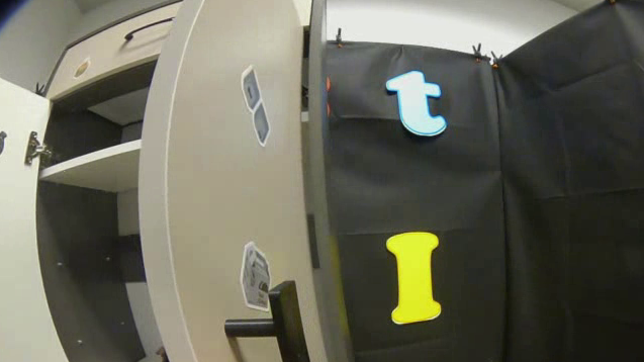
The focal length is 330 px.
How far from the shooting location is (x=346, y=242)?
944 millimetres

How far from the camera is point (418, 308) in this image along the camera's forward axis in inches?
35.93

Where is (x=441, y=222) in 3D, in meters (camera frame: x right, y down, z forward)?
(0.381, 0.149, 0.976)

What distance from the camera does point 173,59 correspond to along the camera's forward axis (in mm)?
143

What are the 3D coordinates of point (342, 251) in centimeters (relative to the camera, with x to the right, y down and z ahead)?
(5.7, 23.4, 93.5)

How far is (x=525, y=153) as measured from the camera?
0.893 meters

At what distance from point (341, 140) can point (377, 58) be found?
40.5 cm

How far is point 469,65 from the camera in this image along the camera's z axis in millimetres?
1133

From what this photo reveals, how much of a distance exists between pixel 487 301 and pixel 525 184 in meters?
0.477

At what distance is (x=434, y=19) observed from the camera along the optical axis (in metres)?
1.213

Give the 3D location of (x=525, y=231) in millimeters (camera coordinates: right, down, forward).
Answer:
(638, 164, 865)

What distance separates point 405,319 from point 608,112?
0.910 metres

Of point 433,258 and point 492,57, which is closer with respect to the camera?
point 433,258

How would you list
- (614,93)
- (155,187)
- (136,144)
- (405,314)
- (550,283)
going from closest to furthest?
(155,187) → (136,144) → (614,93) → (550,283) → (405,314)

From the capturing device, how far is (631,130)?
1.583ft

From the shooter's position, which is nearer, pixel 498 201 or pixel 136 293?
pixel 136 293

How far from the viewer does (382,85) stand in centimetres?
108.2

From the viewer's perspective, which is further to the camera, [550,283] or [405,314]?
[405,314]

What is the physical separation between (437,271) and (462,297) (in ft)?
0.467

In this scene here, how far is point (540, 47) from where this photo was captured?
79.5 centimetres

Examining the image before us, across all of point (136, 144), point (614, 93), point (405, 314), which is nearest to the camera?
point (136, 144)

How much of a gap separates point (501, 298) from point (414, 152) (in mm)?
657

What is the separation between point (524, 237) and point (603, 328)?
1.406ft
